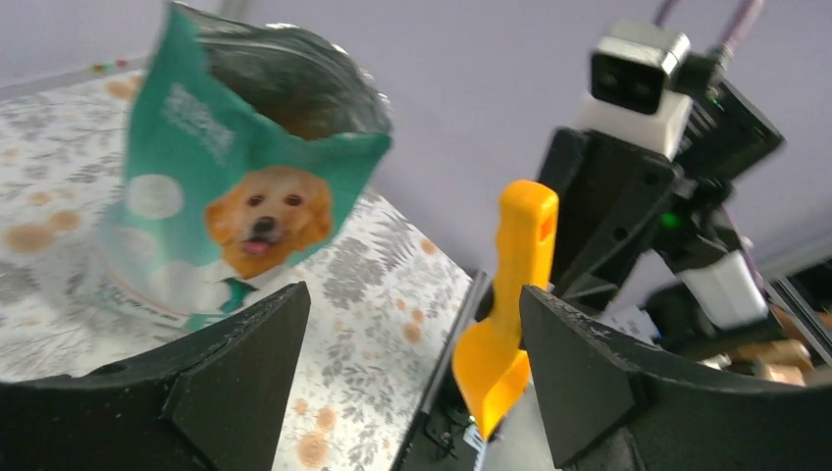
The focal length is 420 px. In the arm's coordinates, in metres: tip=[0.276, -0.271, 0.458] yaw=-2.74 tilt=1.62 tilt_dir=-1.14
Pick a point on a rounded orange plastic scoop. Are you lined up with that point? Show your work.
Rounded orange plastic scoop: at (490, 363)
Where the gripper would land if lowered straight down: below the picture
Offset right in the picture ~ 0.108 m
Offset up in the picture ~ 0.034 m
Picture right, in the arm's axes = (cos(yaw), sin(yaw)) = (cos(-2.74), sin(-2.74)) = (-0.920, -0.391)
Picture up, in the arm's axes = (-sin(yaw), cos(yaw)) = (0.391, -0.920)
Move = offset right * picture right + offset up * picture up = 0.108 * (-0.920, -0.391) + 0.034 * (0.391, -0.920) = (-0.086, -0.074) m
New position = tip + move = (0.276, -0.271) + (-0.086, -0.074) = (0.190, -0.345) m
Length of the move = sqrt((-0.086)**2 + (-0.074)**2) = 0.113 m
Lined up (within 0.02 m)? 0.113 >= 0.02, so no
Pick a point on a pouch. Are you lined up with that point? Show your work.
Pouch: at (258, 128)
Where the gripper would land if lowered straight down: below the picture
Offset right in the picture ~ -0.068 m
Offset up in the picture ~ 0.158 m
Picture right, in the arm's axes = (cos(yaw), sin(yaw)) = (cos(-2.74), sin(-2.74)) = (-0.920, -0.391)
Picture up, in the arm's axes = (-sin(yaw), cos(yaw)) = (0.391, -0.920)
Move = offset right * picture right + offset up * picture up = -0.068 * (-0.920, -0.391) + 0.158 * (0.391, -0.920) = (0.124, -0.119) m
New position = tip + move = (0.276, -0.271) + (0.124, -0.119) = (0.400, -0.390) m
Length of the move = sqrt(0.124**2 + (-0.119)**2) = 0.172 m
Lined up (within 0.02 m)? 0.172 >= 0.02, so no
